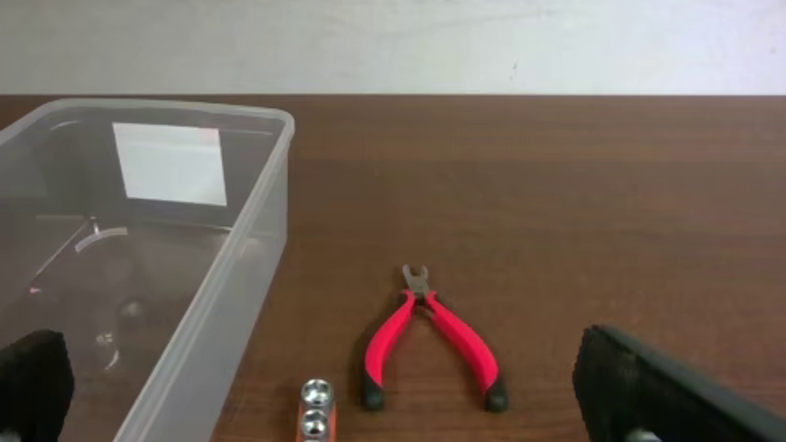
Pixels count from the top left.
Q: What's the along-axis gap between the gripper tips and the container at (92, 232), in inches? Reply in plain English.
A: Ignoring sideways offset, the container at (92, 232) is ahead of the fingertips along the tool axis by 10.8 in.
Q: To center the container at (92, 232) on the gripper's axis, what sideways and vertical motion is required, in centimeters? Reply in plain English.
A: In the tool frame, pointing the fingers straight at the container at (92, 232) calls for a shift of 18.1 cm to the left and 15.3 cm down.
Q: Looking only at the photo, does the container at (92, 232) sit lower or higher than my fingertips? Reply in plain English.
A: In the photo, the container at (92, 232) appears higher than the fingertips.
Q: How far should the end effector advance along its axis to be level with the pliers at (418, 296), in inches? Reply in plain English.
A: Looking down the gripper's axis, the fingertips are behind the pliers at (418, 296) by 7.5 in.
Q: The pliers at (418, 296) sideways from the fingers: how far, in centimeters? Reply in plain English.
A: I need to move sideways to line up with the pliers at (418, 296), and the move is 5.6 cm to the right.
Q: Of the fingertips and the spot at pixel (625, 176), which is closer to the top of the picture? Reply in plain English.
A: The spot at pixel (625, 176) is closer to the top edge than the fingertips.
